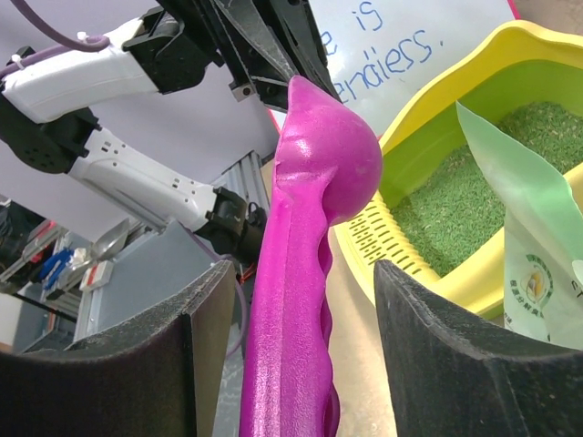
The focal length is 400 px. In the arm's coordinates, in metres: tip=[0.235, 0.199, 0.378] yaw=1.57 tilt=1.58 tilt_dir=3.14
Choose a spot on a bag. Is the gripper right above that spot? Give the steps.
Bag: at (565, 289)
Spot straight below the gripper: (303, 265)
Gap right in the picture ≈ 0.087 m
Gap up in the picture ≈ 0.039 m (as if seen from straight overhead; perspective puts the point's pixel below the landing spot)
Picture right, in the arm's axes = (cos(yaw), sin(yaw)) = (cos(1.57), sin(1.57)) = (0.001, 1.000)
Picture up, in the arm's axes = (-sin(yaw), cos(yaw)) = (-1.000, 0.001)
Move = gap right * picture right + gap up * picture up = 0.087 * (0.001, 1.000) + 0.039 * (-1.000, 0.001) = (-0.039, 0.087) m
New position = tip + move = (0.235, 0.199) + (-0.039, 0.087) = (0.196, 0.286) m
Distance to move = sqrt((-0.039)^2 + 0.087^2) = 0.095 m
Lined up (within 0.02 m)? 0.095 >= 0.02, so no
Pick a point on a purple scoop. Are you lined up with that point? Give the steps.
Purple scoop: at (328, 150)
Spot straight below the gripper: (303, 265)
Gap right in the picture ≈ 0.021 m
Gap up in the picture ≈ 0.038 m
Picture right, in the arm's axes = (cos(yaw), sin(yaw)) = (cos(1.57), sin(1.57)) = (0.001, 1.000)
Picture up, in the arm's axes = (-sin(yaw), cos(yaw)) = (-1.000, 0.001)
Move = gap right * picture right + gap up * picture up = 0.021 * (0.001, 1.000) + 0.038 * (-1.000, 0.001) = (-0.038, 0.021) m
New position = tip + move = (0.235, 0.199) + (-0.038, 0.021) = (0.197, 0.220) m
Distance to move = sqrt((-0.038)^2 + 0.021^2) = 0.043 m
Lined up (within 0.02 m)? 0.043 >= 0.02, so no
